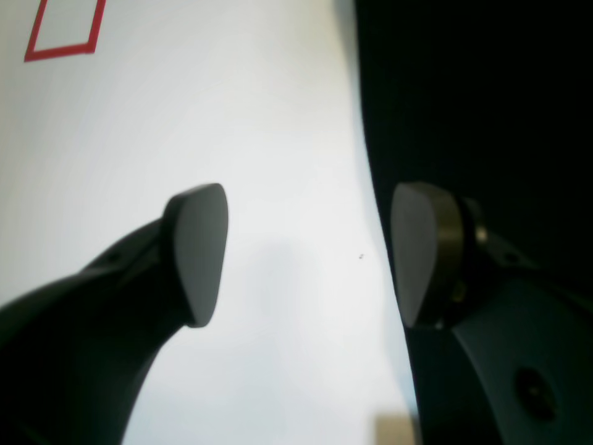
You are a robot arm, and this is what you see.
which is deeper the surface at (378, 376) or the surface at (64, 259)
surface at (64, 259)
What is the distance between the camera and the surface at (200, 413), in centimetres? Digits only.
20
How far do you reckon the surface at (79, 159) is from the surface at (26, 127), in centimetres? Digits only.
8
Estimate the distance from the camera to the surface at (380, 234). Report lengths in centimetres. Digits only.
18
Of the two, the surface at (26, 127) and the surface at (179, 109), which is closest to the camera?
surface at (179, 109)
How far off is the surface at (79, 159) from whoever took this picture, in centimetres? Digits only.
29
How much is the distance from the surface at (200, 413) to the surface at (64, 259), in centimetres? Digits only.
17
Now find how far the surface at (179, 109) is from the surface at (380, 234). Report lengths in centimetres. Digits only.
18
